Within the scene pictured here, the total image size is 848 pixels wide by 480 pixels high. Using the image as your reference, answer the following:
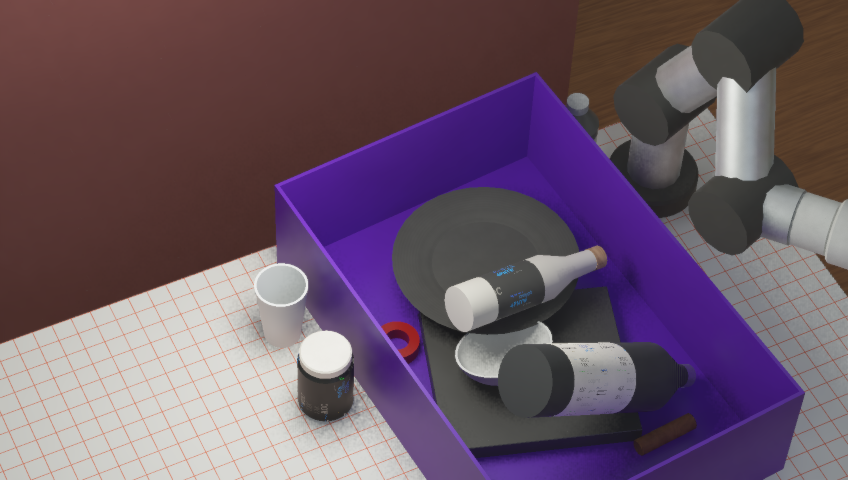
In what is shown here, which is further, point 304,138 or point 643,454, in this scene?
point 304,138

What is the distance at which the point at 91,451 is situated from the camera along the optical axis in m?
2.877

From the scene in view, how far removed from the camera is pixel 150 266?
3594 millimetres

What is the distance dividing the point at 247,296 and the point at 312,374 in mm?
237

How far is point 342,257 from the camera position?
3077 millimetres

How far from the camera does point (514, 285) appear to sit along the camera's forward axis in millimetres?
2889

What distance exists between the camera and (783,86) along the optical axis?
4.211m

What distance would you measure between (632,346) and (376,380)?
32.5cm

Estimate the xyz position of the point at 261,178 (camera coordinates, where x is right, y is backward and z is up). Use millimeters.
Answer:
(-253, -3557, 96)

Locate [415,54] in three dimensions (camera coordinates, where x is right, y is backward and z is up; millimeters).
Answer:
(-13, -3503, 284)

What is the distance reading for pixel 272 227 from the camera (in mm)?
3664

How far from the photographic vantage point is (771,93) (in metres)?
2.829

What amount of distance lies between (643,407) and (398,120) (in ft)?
2.987

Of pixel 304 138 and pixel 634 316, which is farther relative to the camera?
pixel 304 138

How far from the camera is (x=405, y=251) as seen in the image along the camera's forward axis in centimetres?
300.7

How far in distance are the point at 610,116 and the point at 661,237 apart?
1.246 meters
